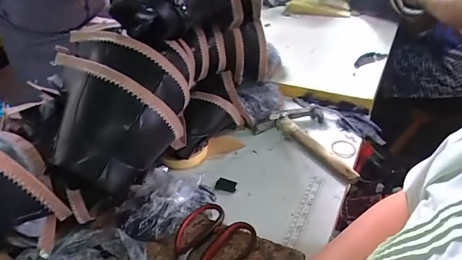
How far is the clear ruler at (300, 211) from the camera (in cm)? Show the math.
Opposite edges: (314, 176), (288, 245)
Physical span ~ 11.3 cm
Apparent span = sqrt((314 - 288)**2 + (245 - 176)**2) = 74 px
Focal length ~ 340 px
Distance = focal length * physical span / apparent span = 340 * 11.3 / 74 = 51.9 cm
